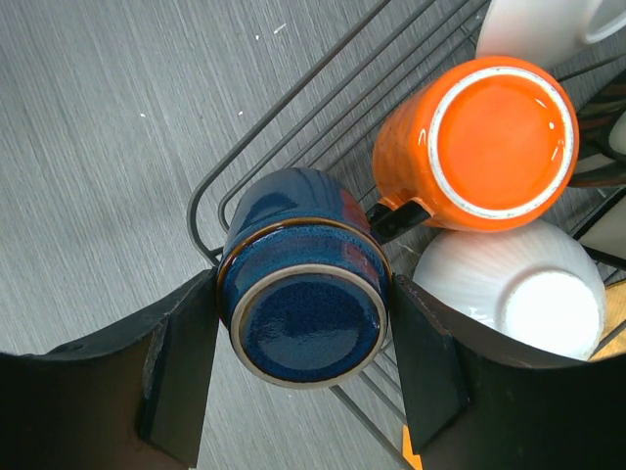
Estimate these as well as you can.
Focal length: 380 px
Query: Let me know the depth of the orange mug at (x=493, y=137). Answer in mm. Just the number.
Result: 176
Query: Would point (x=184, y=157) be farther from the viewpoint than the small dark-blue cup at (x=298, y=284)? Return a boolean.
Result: true
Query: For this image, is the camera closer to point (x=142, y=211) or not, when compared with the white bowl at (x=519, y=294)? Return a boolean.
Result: false
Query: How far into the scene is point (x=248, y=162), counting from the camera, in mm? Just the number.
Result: 284
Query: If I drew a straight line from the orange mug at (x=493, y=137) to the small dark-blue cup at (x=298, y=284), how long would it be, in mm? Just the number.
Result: 122
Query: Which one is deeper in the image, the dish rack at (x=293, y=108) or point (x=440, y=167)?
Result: dish rack at (x=293, y=108)
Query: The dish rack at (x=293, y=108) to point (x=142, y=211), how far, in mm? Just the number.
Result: 137
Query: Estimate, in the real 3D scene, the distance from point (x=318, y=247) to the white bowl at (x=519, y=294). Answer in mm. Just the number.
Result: 139
